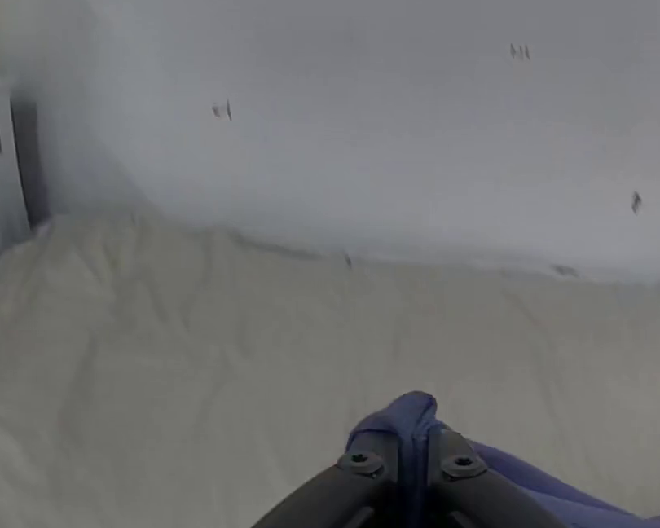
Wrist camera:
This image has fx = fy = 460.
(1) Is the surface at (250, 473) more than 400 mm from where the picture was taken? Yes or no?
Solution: yes
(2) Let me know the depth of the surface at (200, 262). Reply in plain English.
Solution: Somewhere near 917 mm.
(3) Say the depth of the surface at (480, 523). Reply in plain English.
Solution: Close to 70 mm.
